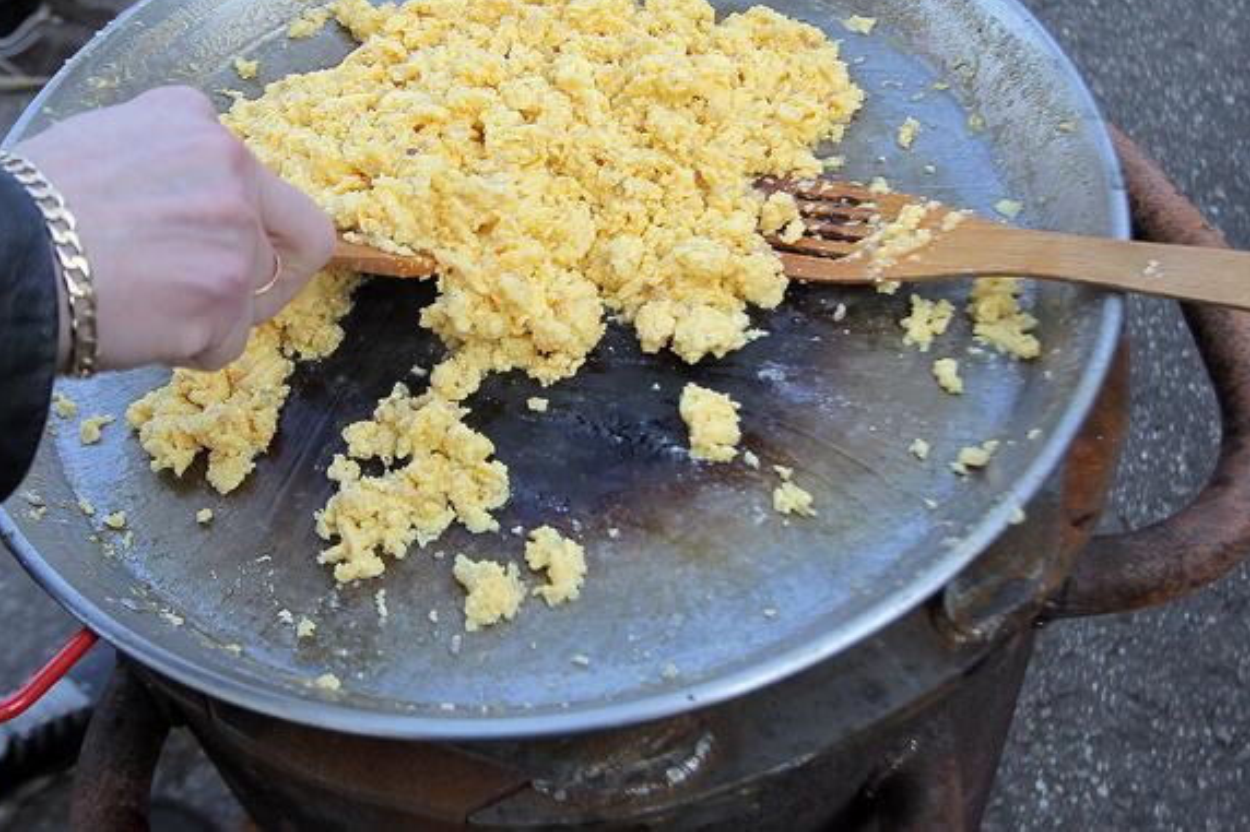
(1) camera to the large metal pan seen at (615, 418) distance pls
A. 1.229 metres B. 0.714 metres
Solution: B. 0.714 metres
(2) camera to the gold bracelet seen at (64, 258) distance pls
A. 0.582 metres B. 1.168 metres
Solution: A. 0.582 metres
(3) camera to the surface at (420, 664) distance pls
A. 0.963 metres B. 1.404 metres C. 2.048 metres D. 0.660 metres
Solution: D. 0.660 metres
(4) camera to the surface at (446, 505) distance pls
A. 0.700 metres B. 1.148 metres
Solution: A. 0.700 metres
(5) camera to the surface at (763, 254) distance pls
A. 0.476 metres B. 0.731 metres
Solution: B. 0.731 metres
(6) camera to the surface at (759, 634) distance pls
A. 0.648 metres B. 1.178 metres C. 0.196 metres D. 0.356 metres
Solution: A. 0.648 metres
